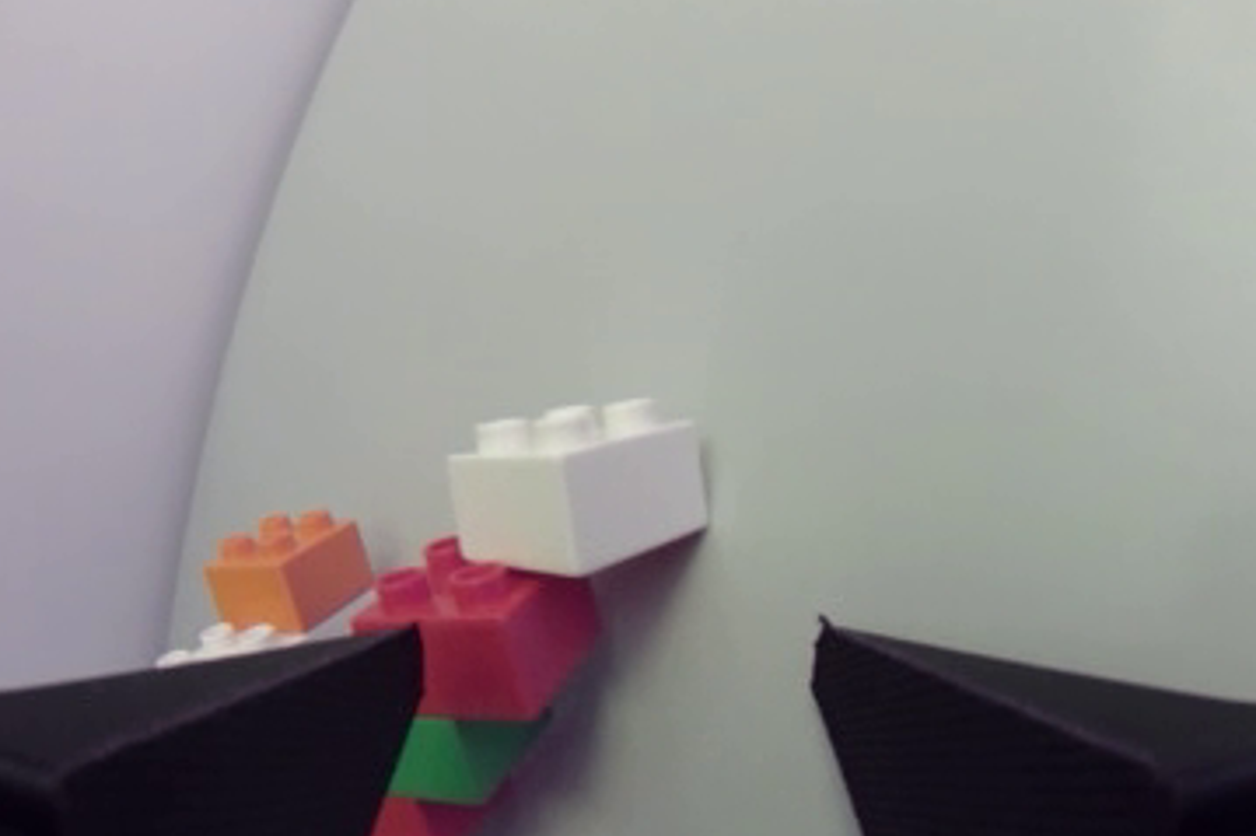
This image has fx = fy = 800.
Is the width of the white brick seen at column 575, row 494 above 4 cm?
no
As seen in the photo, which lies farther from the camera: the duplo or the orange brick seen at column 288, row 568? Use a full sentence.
Between the duplo and the orange brick seen at column 288, row 568, the one lying at greater depth is the orange brick.
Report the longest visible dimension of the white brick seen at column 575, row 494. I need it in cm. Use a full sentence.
End to end, the white brick seen at column 575, row 494 spans about 4.3 cm.
